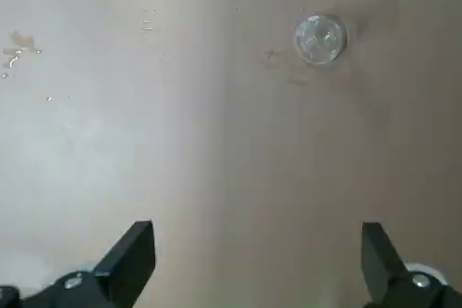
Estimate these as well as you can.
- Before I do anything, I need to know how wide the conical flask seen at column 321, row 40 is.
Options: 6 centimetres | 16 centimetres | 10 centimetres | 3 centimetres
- 10 centimetres
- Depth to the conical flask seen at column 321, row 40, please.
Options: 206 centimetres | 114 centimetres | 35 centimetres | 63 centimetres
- 63 centimetres
